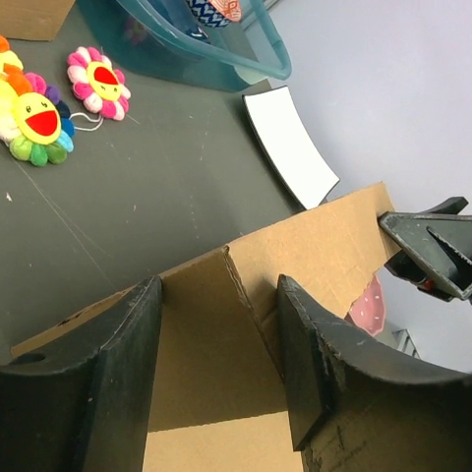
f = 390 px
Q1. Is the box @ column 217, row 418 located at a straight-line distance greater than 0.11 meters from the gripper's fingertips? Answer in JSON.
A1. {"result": false}

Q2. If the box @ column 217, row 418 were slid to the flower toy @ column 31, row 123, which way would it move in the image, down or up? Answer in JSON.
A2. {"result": "up"}

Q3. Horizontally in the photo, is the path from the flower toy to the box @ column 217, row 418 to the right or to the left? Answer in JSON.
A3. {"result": "right"}

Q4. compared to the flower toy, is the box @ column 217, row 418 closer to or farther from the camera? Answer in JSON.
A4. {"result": "closer"}

